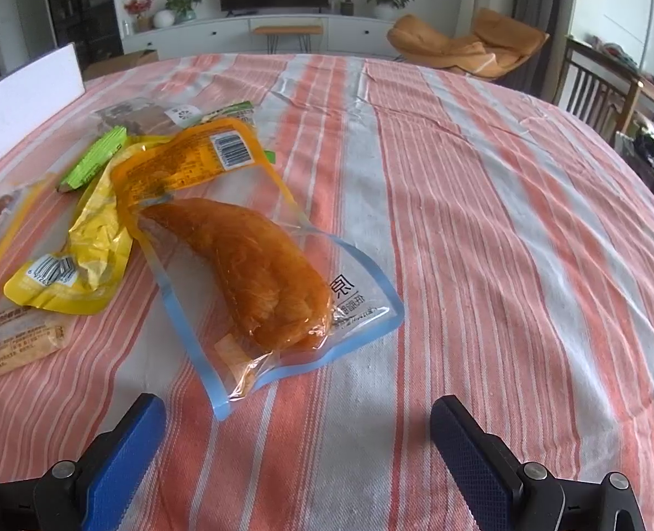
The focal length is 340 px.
The depth at the striped tabletop seen at column 464, row 214 is 19.2cm.
The depth at the blue-edged pouch seen at column 265, row 281 is 12.4cm.
The depth at the orange pouch seen at column 188, row 159 is 18.0cm.
The depth at the green packet seen at column 94, row 159 is 18.4cm.
The depth at the yellow pouch seen at column 88, row 259 is 13.0cm.
The depth at the surface at column 478, row 375 is 12.3cm.
